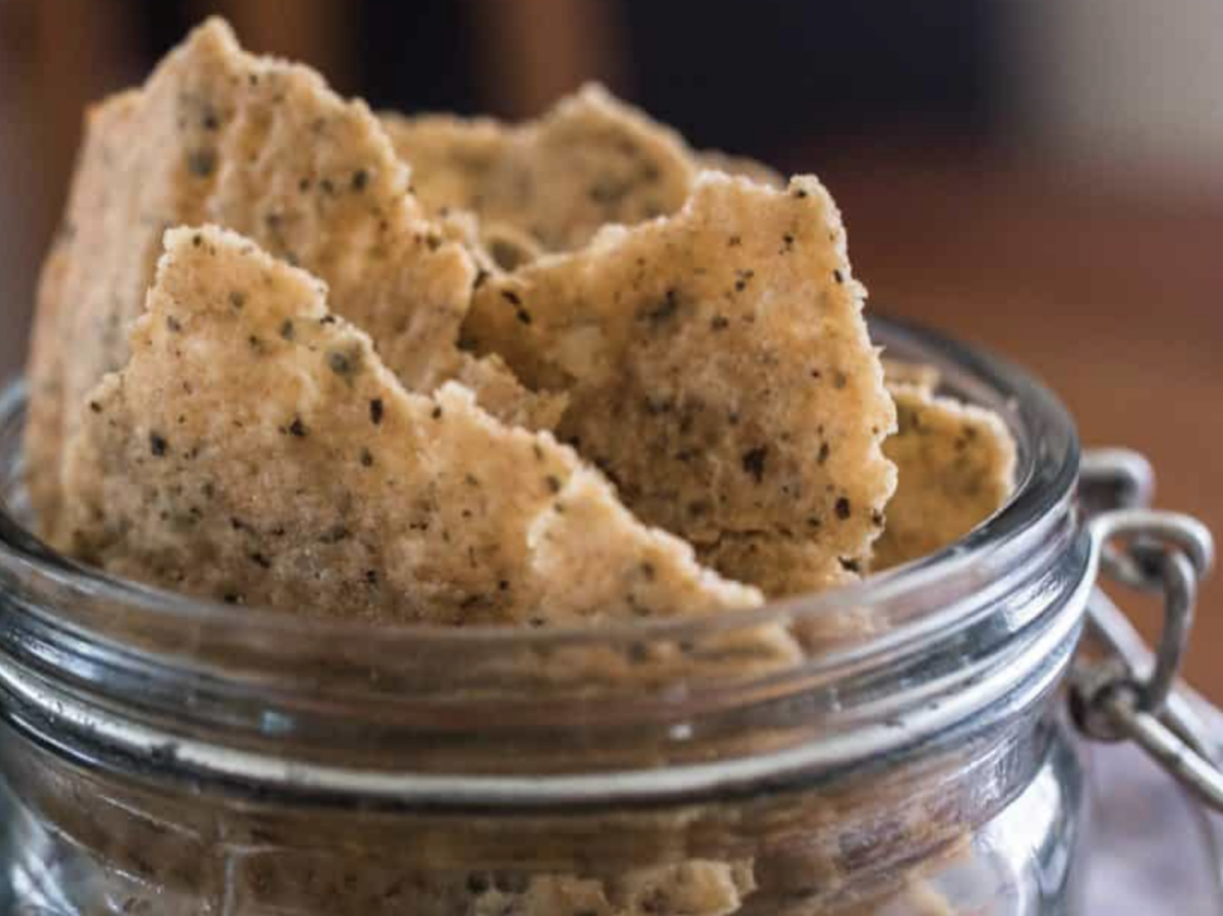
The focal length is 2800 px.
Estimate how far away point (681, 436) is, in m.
0.249
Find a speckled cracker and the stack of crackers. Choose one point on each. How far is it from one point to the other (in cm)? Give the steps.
Speckled cracker: pixel (343, 473), depth ≈ 23.9 cm
Stack of crackers: pixel (465, 365), depth ≈ 24.8 cm
Offset in the image plane ≈ 1.4 cm
Depth offset = 24.8 − 23.9 = 0.9 cm
Straight-line distance = √(offset in the image plane² + depth offset²) = √(1.4² + 0.9²) = 1.7 cm
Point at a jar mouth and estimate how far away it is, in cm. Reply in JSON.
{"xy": [526, 680], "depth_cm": 22.4}
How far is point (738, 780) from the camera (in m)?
0.231
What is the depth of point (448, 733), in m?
0.228
